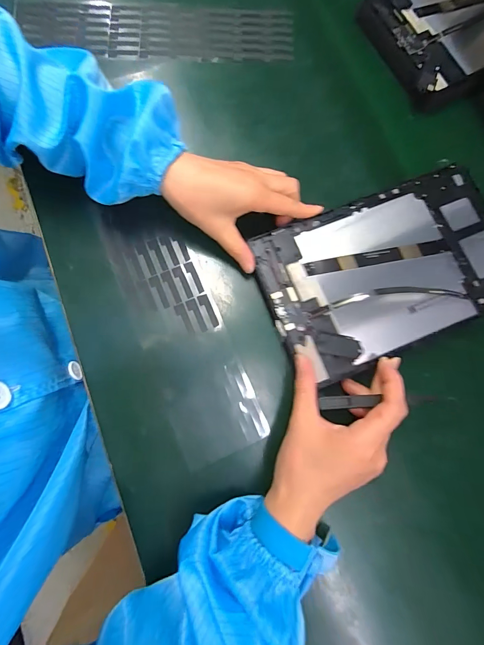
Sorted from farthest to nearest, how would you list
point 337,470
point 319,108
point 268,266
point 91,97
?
1. point 319,108
2. point 268,266
3. point 337,470
4. point 91,97

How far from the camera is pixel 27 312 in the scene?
0.853 feet

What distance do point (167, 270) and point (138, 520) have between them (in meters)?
0.227

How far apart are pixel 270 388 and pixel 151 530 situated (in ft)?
0.521

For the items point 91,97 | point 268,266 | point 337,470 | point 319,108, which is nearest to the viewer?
point 91,97

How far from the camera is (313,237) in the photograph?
0.318 meters

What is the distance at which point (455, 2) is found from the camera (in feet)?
1.159

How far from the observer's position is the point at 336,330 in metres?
0.310

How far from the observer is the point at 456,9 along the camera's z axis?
1.172ft

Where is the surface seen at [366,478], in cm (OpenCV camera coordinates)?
(9.5, 11.6, 27.9)

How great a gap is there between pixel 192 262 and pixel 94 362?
13.6 cm

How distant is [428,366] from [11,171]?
4.167 ft

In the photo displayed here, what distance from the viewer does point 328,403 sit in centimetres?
28.6

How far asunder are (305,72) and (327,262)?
0.232 m

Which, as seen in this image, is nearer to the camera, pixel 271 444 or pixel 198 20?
pixel 271 444

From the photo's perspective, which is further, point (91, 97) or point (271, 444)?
point (271, 444)

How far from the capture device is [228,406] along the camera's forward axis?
1.072ft

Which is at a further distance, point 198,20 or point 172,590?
point 198,20

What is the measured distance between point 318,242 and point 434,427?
20.8cm

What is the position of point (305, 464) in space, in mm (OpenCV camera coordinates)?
(49, 108, 279)

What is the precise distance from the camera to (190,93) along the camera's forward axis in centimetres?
34.9

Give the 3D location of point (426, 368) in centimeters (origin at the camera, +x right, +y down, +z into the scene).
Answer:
(18.1, 4.0, 34.4)

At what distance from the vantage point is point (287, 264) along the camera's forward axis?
31.5 centimetres
